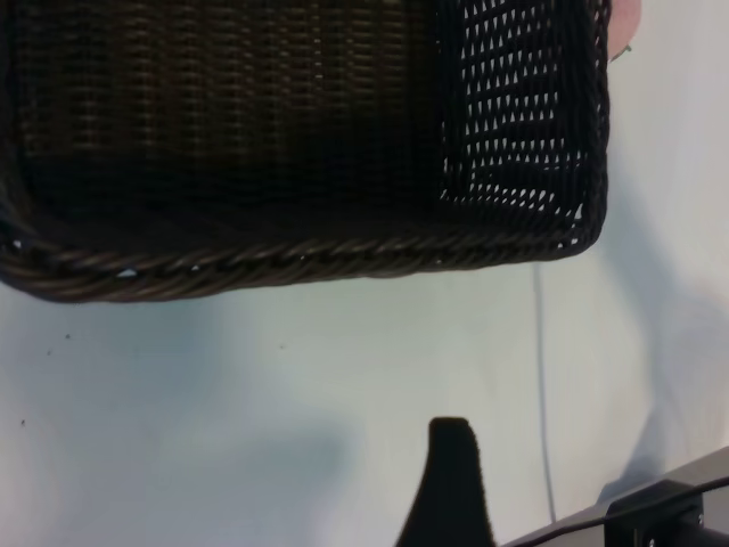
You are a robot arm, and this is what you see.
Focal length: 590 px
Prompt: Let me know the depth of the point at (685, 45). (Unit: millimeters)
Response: 578

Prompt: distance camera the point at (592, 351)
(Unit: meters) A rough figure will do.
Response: 0.51

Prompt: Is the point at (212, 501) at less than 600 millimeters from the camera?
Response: Yes

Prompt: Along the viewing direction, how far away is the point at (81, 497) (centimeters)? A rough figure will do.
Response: 26

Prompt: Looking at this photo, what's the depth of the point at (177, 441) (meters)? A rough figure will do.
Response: 0.29

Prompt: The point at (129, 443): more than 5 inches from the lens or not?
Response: Yes

